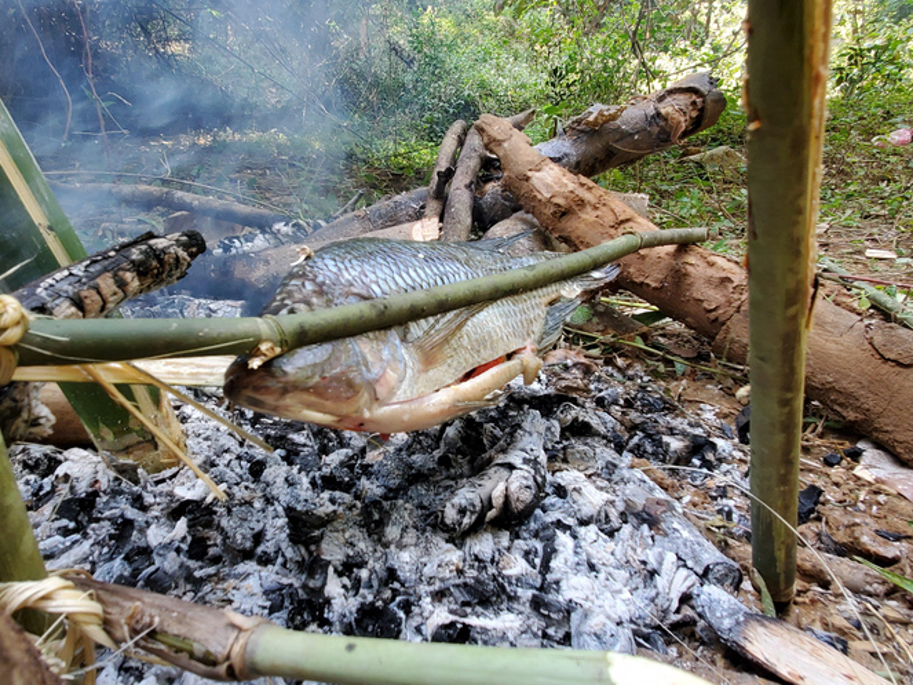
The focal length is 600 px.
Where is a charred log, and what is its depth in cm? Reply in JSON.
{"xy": [112, 276], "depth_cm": 56.2}
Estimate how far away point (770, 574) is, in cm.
55.1
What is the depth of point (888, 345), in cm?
84.3
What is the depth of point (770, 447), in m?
0.49
